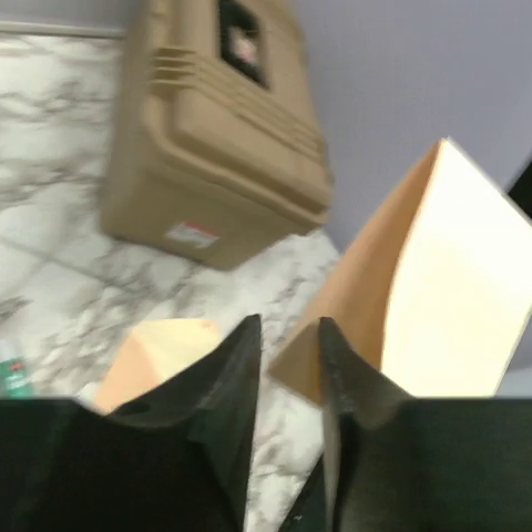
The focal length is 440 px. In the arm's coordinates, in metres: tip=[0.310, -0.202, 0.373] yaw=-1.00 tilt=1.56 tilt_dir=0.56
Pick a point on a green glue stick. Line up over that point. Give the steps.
Green glue stick: pixel (11, 374)
Going straight down, the gripper lands at: (5, 500)
Offset right in the picture ≈ -0.038 m
Offset up in the picture ≈ 0.092 m
Picture right, in the arm's axes = (cos(yaw), sin(yaw)) = (cos(-1.00), sin(-1.00)) = (0.540, -0.841)
Picture up, in the arm's axes = (-sin(yaw), cos(yaw)) = (0.841, 0.540)
Move = offset right · picture right + offset up · picture up = -0.038 · (0.540, -0.841) + 0.092 · (0.841, 0.540) = (0.057, 0.082) m
Target = tip + move = (0.310, -0.202) + (0.057, 0.082) = (0.367, -0.120) m
Length of the move = √(0.057² + 0.082²) = 0.100 m
Lined up before the move (within 0.02 m)? 0.100 ≥ 0.02, so no
